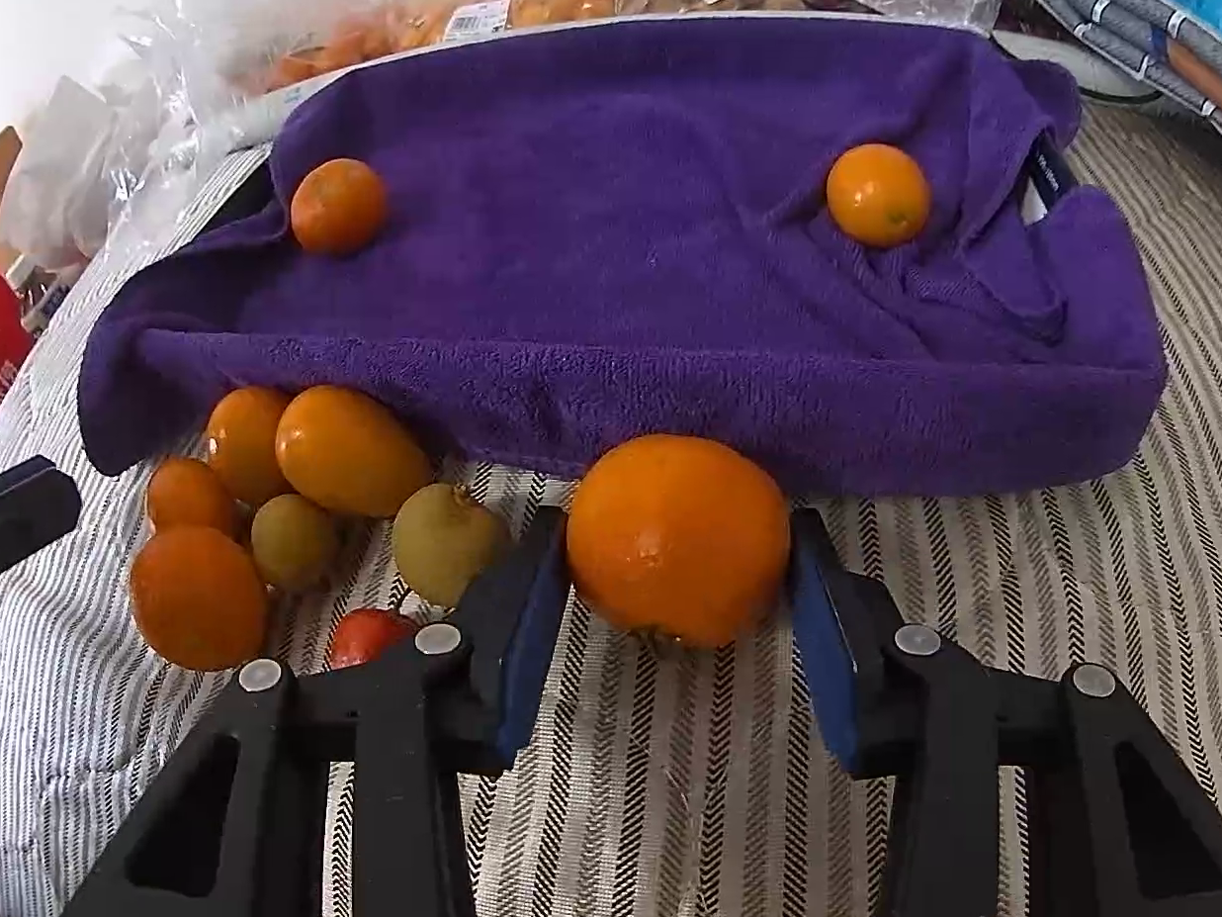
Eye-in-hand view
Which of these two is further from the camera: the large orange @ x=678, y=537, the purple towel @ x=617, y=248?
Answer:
the purple towel
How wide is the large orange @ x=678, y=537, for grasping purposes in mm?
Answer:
40 mm
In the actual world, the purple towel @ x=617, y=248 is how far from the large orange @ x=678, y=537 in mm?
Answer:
119 mm
